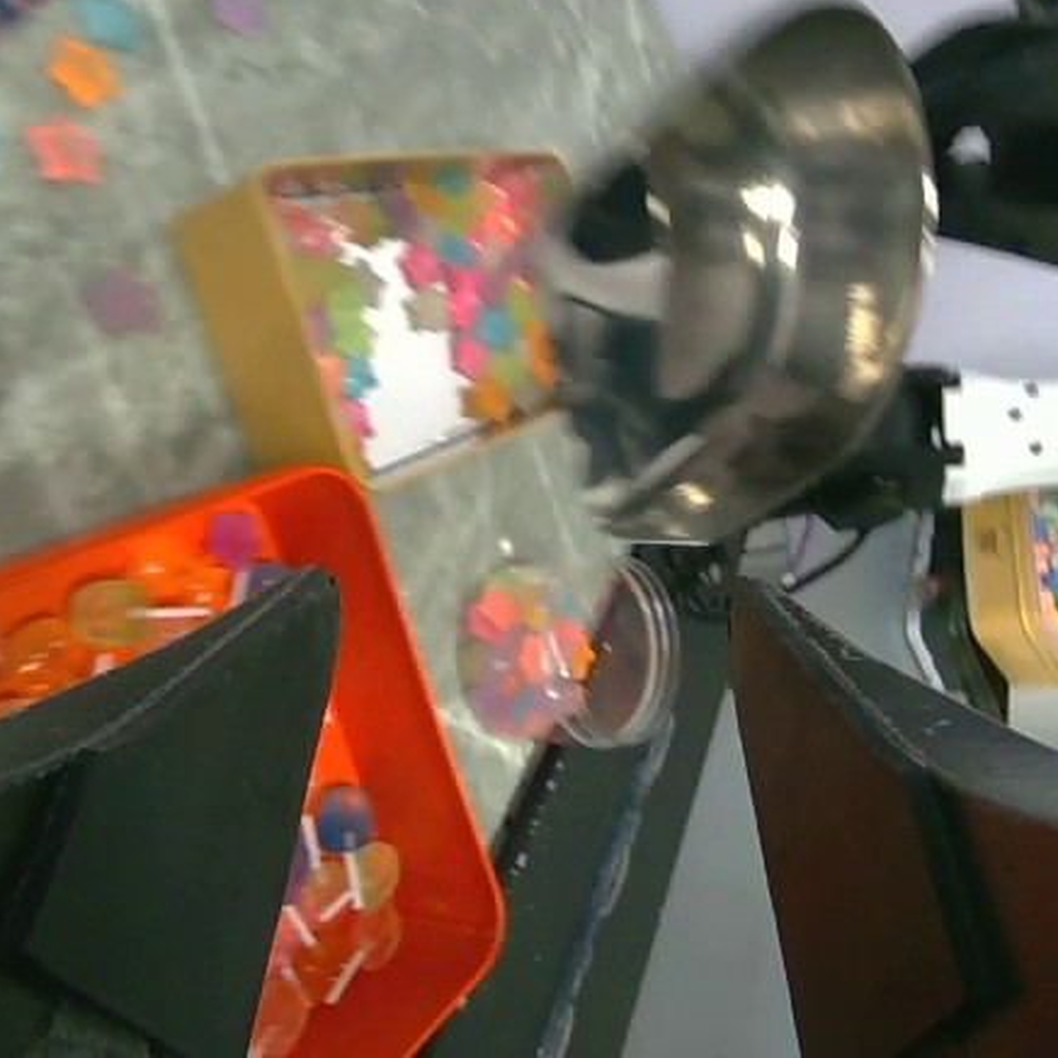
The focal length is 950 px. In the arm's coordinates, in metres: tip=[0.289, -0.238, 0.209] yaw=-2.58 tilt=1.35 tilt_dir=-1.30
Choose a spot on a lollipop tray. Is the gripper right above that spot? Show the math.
Lollipop tray: at (69, 610)
Where the gripper would land: (12, 672)
Offset right in the picture ≈ 0.013 m
Offset up in the picture ≈ 0.020 m
Picture right, in the arm's axes = (cos(yaw), sin(yaw)) = (cos(-2.58), sin(-2.58)) = (-0.846, -0.533)
Picture up, in the arm's axes = (-sin(yaw), cos(yaw)) = (0.533, -0.846)
Move = offset right · picture right + offset up · picture up = 0.013 · (-0.846, -0.533) + 0.020 · (0.533, -0.846) = (0.000, -0.024) m
New position = tip + move = (0.289, -0.238) + (0.000, -0.024) = (0.289, -0.262) m
Distance to move = √(0.000² + (-0.024)²) = 0.024 m
Lined up (within 0.02 m)? 0.024 ≥ 0.02, so no
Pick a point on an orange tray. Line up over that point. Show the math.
Orange tray: at (382, 741)
Where the gripper would land: (12, 672)
Offset right in the picture ≈ 0.122 m
Offset up in the picture ≈ -0.012 m
Picture right, in the arm's axes = (cos(yaw), sin(yaw)) = (cos(-2.58), sin(-2.58)) = (-0.846, -0.533)
Picture up, in the arm's axes = (-sin(yaw), cos(yaw)) = (0.533, -0.846)
Move = offset right · picture right + offset up · picture up = 0.122 · (-0.846, -0.533) + (-0.012) · (0.533, -0.846) = (-0.110, -0.055) m
New position = tip + move = (0.289, -0.238) + (-0.110, -0.055) = (0.179, -0.293) m
Distance to move = √((-0.110)² + (-0.055)²) = 0.123 m
Lined up to begin with (within 0.02 m)? 0.123 ≥ 0.02, so no
